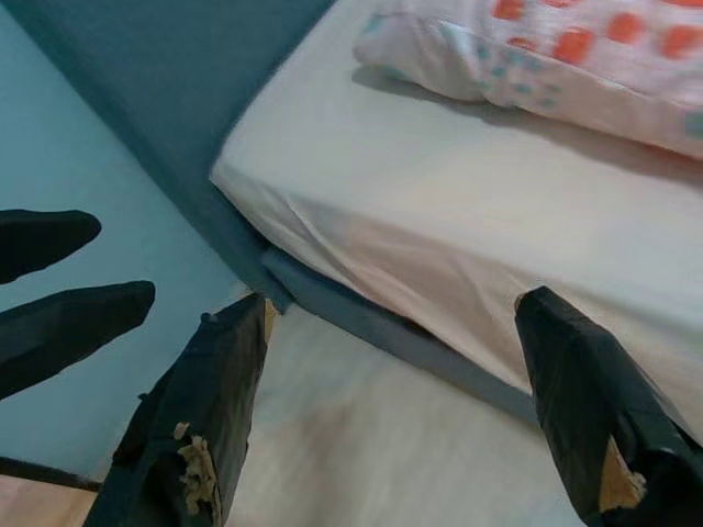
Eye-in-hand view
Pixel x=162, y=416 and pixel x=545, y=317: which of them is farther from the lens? pixel x=545, y=317
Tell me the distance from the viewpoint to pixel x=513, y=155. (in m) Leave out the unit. 0.394
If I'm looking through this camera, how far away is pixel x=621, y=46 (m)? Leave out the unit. 0.268
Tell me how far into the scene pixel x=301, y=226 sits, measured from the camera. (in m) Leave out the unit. 0.495
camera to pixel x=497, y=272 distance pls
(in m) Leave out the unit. 0.349
